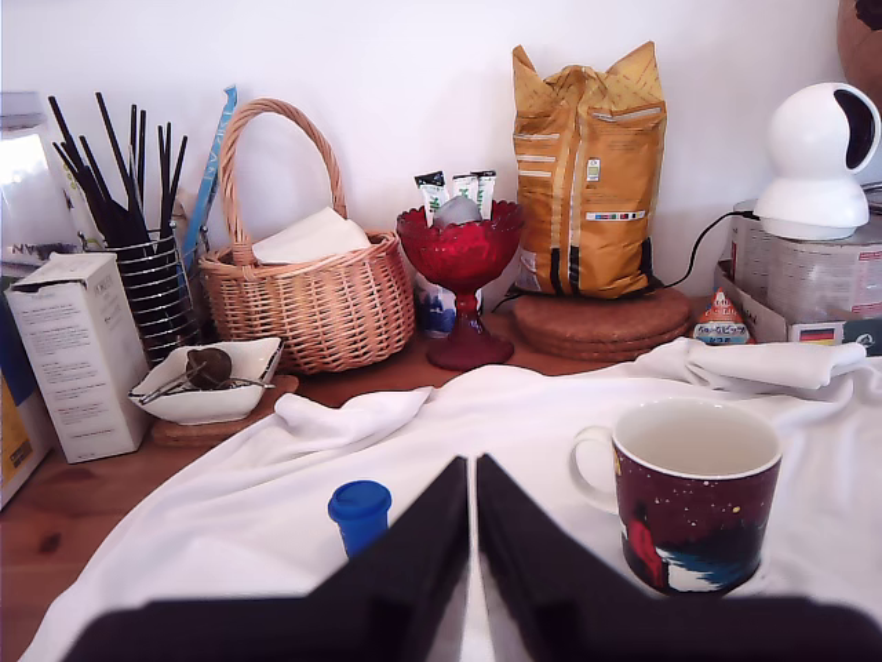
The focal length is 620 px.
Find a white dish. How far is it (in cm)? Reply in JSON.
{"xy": [208, 386], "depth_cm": 56.8}
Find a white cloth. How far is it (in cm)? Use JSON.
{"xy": [551, 400], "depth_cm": 52.0}
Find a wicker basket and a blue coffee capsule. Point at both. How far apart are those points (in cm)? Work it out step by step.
Wicker basket: pixel (310, 297), depth ≈ 62.2 cm
Blue coffee capsule: pixel (360, 513), depth ≈ 35.9 cm
Gap in the image plane ≈ 16.2 cm
Depth gap = 62.2 - 35.9 = 26.3 cm
Straight-line distance = √(gap in the image plane² + depth gap²) = √(16.2² + 26.3²) = 30.9 cm
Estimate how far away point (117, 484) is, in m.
0.502
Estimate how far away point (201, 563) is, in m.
0.386
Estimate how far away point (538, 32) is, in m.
0.691
